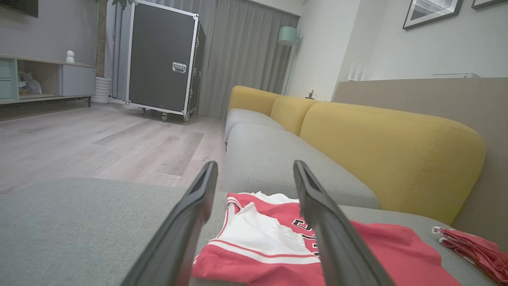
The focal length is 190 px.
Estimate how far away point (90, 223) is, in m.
0.269
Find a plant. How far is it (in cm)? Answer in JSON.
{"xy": [101, 28], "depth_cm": 241.5}
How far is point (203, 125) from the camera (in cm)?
274.3
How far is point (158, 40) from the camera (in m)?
2.163
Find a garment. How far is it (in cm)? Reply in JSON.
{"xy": [262, 252], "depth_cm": 25.4}
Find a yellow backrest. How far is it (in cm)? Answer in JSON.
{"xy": [413, 154], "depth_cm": 69.8}
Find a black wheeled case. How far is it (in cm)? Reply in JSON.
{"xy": [168, 38], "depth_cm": 217.0}
